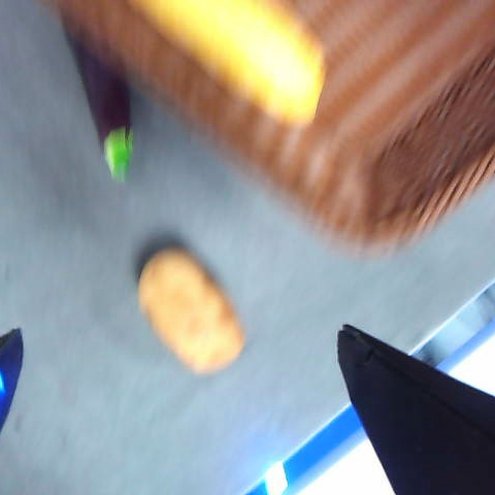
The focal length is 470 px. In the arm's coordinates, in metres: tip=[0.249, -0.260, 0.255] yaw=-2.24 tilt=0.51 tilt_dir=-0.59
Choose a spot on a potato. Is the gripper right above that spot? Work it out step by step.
Potato: at (190, 325)
Where the gripper would land: (195, 330)
Error right in the image: about -0.004 m
Error up in the image: about 0.003 m
Image right, in the arm's axes = (cos(yaw), sin(yaw)) = (cos(-2.24), sin(-2.24)) = (-0.620, -0.784)
Image up, in the arm's axes = (-sin(yaw), cos(yaw)) = (0.784, -0.620)
Move = error right * image right + error up * image up = -0.004 * (-0.620, -0.784) + 0.003 * (0.784, -0.620) = (0.005, 0.001) m
Target = tip + move = (0.249, -0.260) + (0.005, 0.001) = (0.254, -0.259) m
Distance to move = sqrt(0.005^2 + 0.001^2) = 0.005 m
Lined up (within 0.02 m)? 0.005 < 0.02, so yes
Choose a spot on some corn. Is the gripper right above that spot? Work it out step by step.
Corn: at (241, 46)
Where the gripper would land: (195, 330)
Error right in the image: about 0.025 m
Error up in the image: about 0.134 m
Image right, in the arm's axes = (cos(yaw), sin(yaw)) = (cos(-2.24), sin(-2.24)) = (-0.620, -0.784)
Image up, in the arm's axes = (-sin(yaw), cos(yaw)) = (0.784, -0.620)
Move = error right * image right + error up * image up = 0.025 * (-0.620, -0.784) + 0.134 * (0.784, -0.620) = (0.090, -0.103) m
Target = tip + move = (0.249, -0.260) + (0.090, -0.103) = (0.339, -0.363) m
Distance to move = sqrt(0.090^2 + (-0.103)^2) = 0.137 m
Lined up (within 0.02 m)? 0.137 >= 0.02, so no
